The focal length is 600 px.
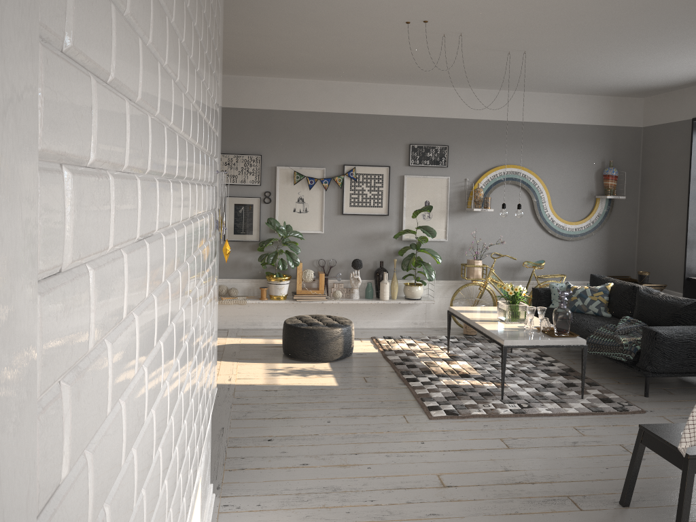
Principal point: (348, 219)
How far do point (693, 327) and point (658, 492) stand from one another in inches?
85.9

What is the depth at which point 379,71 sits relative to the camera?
21.7 feet

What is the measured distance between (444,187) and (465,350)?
2.09 metres

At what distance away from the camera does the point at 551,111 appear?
7.65 metres

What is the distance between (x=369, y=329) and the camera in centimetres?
735

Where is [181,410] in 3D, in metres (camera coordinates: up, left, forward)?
(-0.54, 0.47, 1.70)

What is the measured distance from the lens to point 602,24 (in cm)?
459

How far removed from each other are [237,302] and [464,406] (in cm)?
314

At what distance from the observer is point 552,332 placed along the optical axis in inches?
203

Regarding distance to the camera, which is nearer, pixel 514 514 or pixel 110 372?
pixel 110 372

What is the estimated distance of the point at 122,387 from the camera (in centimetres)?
95

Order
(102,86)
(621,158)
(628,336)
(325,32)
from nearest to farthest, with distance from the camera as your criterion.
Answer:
(102,86) → (325,32) → (628,336) → (621,158)

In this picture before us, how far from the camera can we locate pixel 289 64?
6.39 m

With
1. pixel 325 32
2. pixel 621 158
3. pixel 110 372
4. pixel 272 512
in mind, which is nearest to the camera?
pixel 110 372

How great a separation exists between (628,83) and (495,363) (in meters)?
3.60

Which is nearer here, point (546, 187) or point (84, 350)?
point (84, 350)

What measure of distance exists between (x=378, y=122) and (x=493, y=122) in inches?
58.1

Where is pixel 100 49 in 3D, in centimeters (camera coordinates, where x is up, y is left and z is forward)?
(22, 32, 78)

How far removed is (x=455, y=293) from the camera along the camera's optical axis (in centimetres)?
736

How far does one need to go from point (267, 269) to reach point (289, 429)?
10.6 ft

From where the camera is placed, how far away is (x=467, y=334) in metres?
7.14

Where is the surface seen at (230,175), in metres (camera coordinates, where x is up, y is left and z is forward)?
(0.52, 1.39, 7.09)

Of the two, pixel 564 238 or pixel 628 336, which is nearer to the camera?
pixel 628 336
